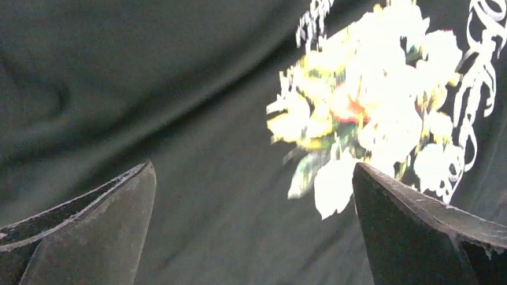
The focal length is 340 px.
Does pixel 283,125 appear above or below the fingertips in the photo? Above.
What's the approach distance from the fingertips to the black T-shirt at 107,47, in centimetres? 8.0 centimetres.
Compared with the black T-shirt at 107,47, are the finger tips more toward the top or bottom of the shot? Bottom.
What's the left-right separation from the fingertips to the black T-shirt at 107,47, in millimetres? Left 84 millimetres.
